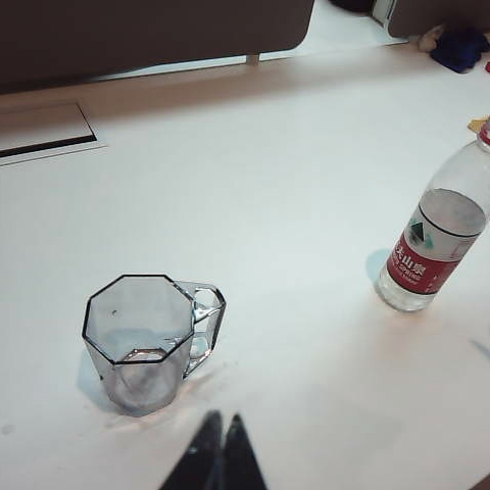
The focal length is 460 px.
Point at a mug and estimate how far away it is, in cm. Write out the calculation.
Pixel: (145, 341)
Edge pixels: (133, 412), (162, 274)
Span in the image = sqrt((162 - 133)^2 + (412 - 274)^2) = 141 px
Physical span: about 12.0 cm
Depth = focal length * physical span / span in the image = 460 * 12.0 / 141 = 39.1 cm
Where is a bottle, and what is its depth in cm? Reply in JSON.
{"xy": [446, 229], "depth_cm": 42.1}
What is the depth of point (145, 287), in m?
0.372
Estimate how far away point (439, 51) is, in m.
0.988
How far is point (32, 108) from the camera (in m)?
0.648
